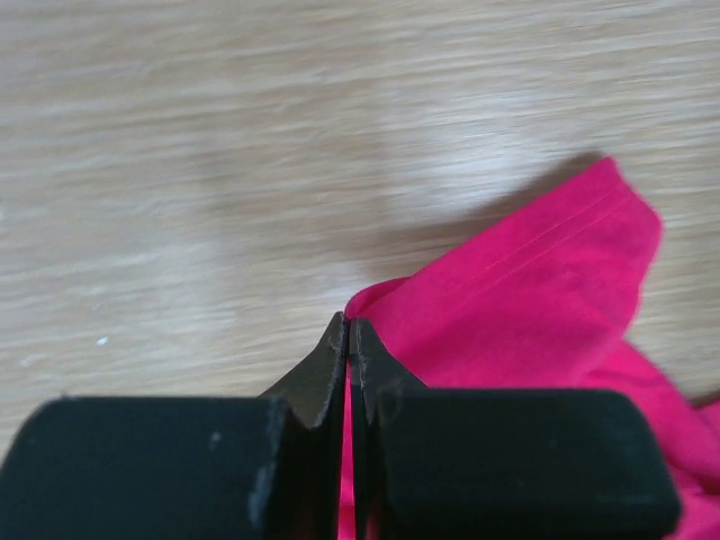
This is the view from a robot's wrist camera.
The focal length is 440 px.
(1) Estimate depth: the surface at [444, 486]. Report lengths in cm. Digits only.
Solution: 3.0
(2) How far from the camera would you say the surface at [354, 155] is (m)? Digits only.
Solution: 0.198
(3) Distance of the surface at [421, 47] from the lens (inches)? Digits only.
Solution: 7.3
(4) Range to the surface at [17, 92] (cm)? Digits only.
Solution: 17.9
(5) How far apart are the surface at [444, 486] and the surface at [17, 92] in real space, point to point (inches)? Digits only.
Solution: 8.9
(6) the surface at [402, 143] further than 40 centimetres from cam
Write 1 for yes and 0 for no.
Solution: 0
